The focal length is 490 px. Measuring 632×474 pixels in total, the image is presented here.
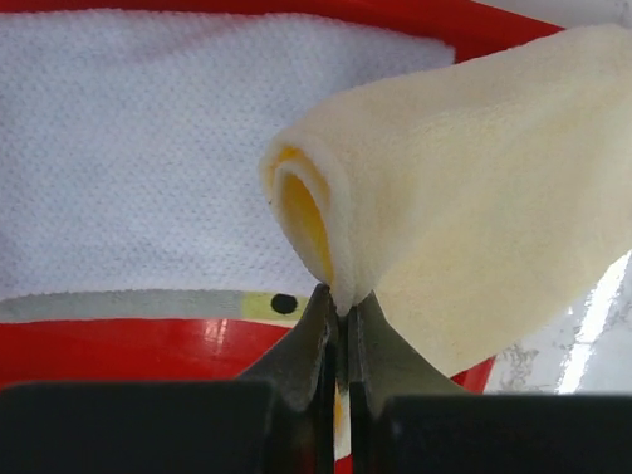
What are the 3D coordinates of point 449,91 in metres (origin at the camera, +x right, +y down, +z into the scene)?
(0.048, -0.052, 0.173)

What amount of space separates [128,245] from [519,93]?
19.3 centimetres

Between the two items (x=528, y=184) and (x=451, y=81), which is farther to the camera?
(x=528, y=184)

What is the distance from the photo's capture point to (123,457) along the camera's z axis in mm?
32

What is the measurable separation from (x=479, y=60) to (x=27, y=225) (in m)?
0.22

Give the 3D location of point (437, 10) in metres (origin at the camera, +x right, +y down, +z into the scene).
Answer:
(0.050, -0.092, 0.196)

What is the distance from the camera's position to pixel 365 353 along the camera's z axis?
9.0cm

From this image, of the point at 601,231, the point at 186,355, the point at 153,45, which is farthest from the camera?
the point at 186,355

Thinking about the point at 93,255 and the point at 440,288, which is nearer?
the point at 440,288

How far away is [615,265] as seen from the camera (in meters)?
0.30

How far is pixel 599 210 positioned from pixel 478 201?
0.276ft

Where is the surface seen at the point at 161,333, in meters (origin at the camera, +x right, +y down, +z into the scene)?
(-0.097, 0.061, 0.319)

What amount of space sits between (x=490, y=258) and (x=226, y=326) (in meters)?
0.17

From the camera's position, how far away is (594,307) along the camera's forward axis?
0.31m

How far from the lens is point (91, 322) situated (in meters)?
0.32

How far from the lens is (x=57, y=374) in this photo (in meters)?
0.33

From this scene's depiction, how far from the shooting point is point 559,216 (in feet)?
0.77

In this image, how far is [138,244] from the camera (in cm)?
25.1

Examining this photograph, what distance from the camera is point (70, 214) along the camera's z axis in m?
0.24

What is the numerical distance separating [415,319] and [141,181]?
0.467ft

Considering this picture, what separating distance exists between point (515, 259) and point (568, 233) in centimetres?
3.4

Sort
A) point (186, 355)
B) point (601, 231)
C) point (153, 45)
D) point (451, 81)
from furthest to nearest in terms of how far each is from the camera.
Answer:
point (186, 355) > point (601, 231) > point (153, 45) > point (451, 81)

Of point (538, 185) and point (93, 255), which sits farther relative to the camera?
point (93, 255)
